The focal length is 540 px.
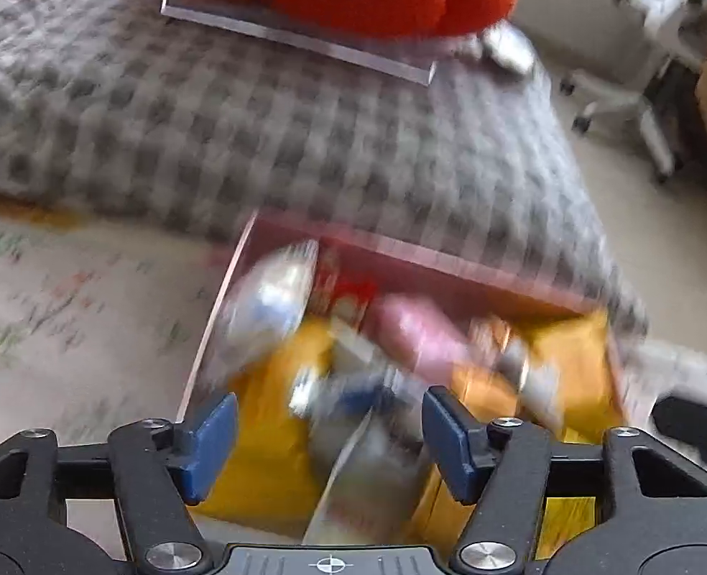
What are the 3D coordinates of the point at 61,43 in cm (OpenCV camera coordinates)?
(-21.9, -18.3, 32.9)

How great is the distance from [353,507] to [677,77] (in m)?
1.876

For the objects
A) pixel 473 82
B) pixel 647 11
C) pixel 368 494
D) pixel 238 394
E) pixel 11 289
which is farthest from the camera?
pixel 647 11

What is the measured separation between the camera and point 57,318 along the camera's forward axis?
0.894ft

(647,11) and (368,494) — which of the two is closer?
(368,494)

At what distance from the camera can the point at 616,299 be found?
0.398m

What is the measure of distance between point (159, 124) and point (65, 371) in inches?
6.58

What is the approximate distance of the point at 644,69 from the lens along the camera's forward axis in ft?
5.678

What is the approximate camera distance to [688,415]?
0.139 metres

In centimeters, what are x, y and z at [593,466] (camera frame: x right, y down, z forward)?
(4.6, 3.4, 9.1)

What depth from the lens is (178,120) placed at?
0.323 m

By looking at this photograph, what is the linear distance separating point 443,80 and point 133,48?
27.9 cm

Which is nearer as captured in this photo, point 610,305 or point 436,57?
point 610,305

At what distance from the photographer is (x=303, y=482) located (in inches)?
8.89

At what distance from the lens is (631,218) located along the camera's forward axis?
1.321 metres

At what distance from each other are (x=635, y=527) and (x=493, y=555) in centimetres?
2.1

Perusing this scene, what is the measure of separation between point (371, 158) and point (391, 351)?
0.136 metres

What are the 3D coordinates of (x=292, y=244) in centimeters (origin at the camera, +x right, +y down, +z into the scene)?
(-3.7, -2.7, 32.6)

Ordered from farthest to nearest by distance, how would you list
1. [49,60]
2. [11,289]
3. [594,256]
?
1. [594,256]
2. [49,60]
3. [11,289]

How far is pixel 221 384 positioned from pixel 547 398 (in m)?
0.169

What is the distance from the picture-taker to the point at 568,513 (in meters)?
0.247

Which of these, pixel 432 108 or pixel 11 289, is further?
pixel 432 108

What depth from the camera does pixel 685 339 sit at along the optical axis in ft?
3.435
